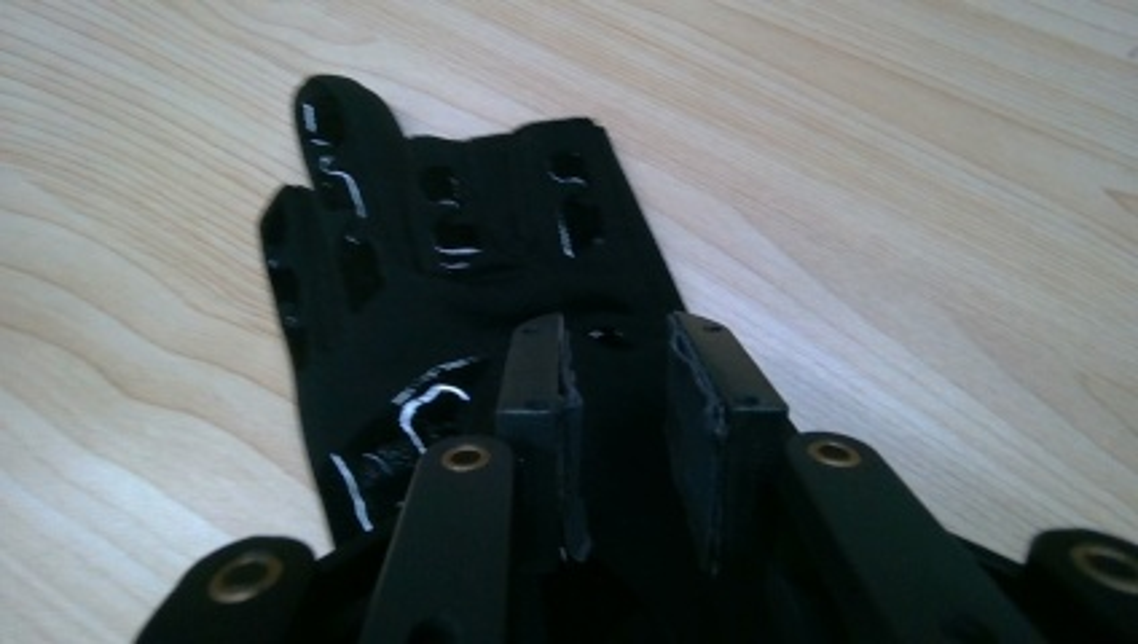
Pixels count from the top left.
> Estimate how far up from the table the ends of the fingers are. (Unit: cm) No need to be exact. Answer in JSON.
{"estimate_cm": 4}
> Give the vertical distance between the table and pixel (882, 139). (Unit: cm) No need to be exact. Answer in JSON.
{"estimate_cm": 0}
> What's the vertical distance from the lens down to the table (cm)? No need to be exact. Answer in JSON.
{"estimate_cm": 15}
